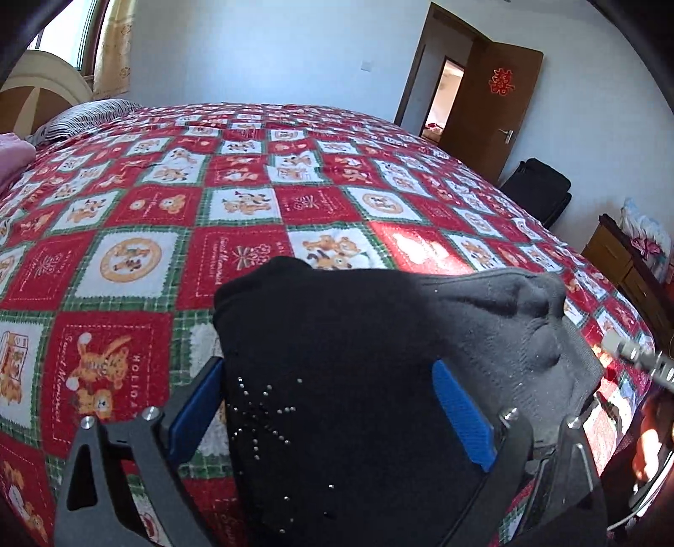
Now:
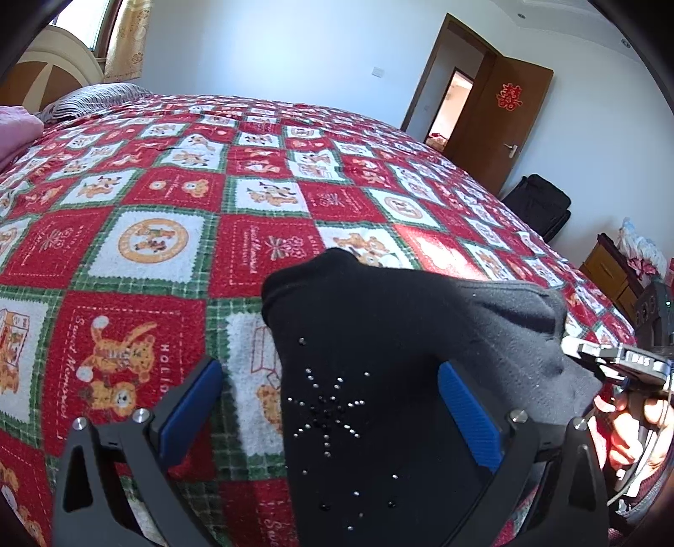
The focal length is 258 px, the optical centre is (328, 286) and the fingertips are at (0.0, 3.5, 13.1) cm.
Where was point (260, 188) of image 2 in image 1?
[235, 198]
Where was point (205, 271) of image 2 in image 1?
[175, 285]
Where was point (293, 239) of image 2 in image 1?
[261, 247]
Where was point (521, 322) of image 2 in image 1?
[503, 312]
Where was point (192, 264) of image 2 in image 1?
[163, 279]
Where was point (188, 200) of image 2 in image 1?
[164, 217]
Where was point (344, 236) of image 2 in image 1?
[314, 239]
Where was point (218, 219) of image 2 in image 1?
[191, 233]
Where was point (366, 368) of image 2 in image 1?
[301, 375]
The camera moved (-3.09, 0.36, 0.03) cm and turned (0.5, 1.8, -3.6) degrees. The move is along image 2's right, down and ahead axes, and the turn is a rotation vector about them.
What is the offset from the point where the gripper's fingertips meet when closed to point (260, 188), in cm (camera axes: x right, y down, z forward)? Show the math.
Match in image 1: (235, 198)
Lens distortion: too large to triangulate
Depth by eye ≈ 25.4 cm
Right of the camera ≈ -7.3 cm
Down from the camera ≈ -10.4 cm
From the fingertips = (right, down, depth) − fingertips = (-7.3, -10.4, 25.4) − (0.0, 3.5, 13.1) = (-7.3, -13.9, 12.3) cm
Between the fingers? no
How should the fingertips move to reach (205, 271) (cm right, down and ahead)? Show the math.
Match in image 1: (175, 285)
Lens distortion: too large to triangulate
Depth by eye ≈ 14.7 cm
Right of the camera ≈ -7.6 cm
Down from the camera ≈ -0.9 cm
From the fingertips = (right, down, depth) − fingertips = (-7.6, -0.9, 14.7) − (0.0, 3.5, 13.1) = (-7.6, -4.4, 1.6) cm
Between the fingers? no
